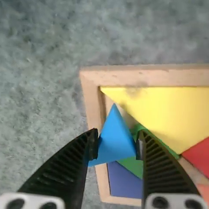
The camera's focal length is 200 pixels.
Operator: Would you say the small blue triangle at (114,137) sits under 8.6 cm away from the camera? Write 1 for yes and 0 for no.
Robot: 0
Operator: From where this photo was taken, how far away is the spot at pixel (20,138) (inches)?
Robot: 6.5 in
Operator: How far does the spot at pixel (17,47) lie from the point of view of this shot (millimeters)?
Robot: 128 mm
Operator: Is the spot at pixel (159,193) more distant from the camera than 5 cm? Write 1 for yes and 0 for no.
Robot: 1
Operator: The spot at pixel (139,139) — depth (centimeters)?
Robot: 11.4 cm
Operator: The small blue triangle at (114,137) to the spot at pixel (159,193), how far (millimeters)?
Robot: 49 mm
